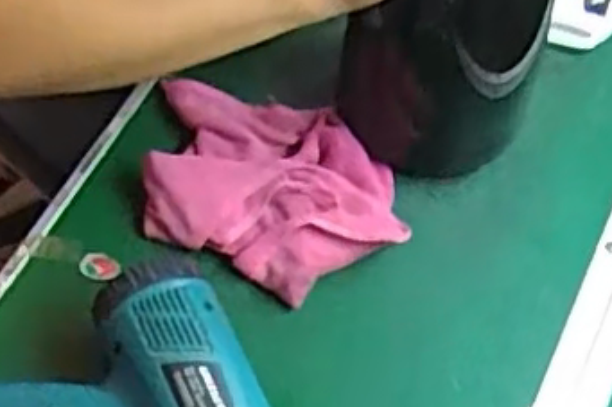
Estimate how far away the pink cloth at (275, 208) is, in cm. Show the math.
Endpoints: (143, 230), (409, 230)
Actual span ~ 17.5 cm
Apparent span = 409 - 143 = 266 px
Focal length ~ 1050 px
Distance = focal length * actual span / apparent span = 1050 * 17.5 / 266 = 69.1 cm
